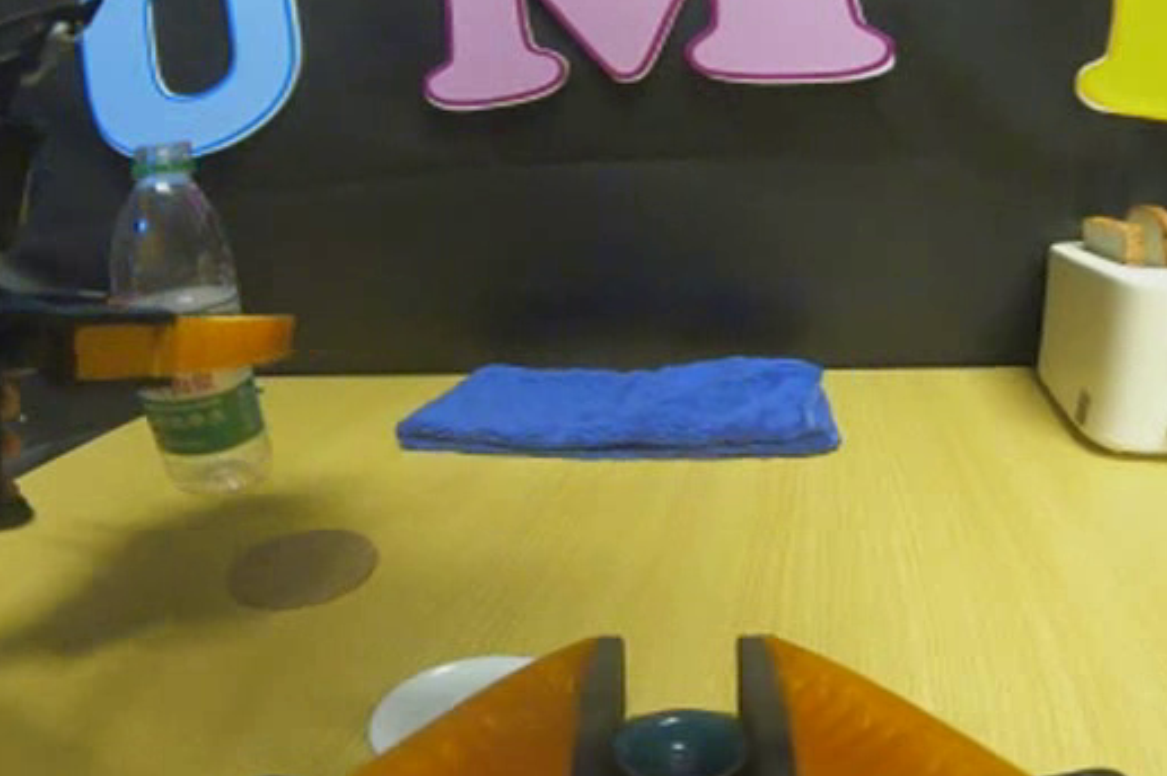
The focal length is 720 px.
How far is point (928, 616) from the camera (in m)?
0.337
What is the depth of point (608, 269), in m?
0.650
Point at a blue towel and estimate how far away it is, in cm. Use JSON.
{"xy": [705, 409], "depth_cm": 58.4}
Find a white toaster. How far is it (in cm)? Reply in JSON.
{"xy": [1147, 325], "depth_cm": 41.7}
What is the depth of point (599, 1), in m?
0.520
